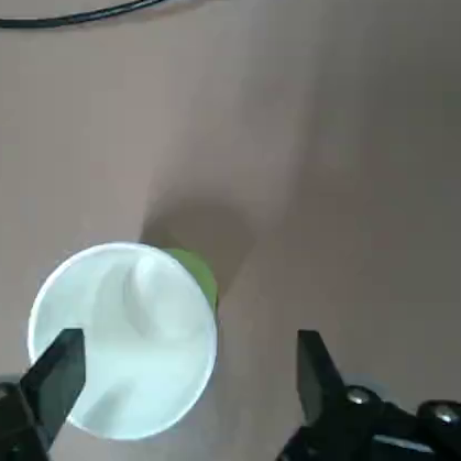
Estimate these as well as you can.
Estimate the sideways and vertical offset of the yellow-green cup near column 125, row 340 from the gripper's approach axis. left 0.039 m, then down 0.029 m
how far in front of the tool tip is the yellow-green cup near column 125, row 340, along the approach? 0.062 m
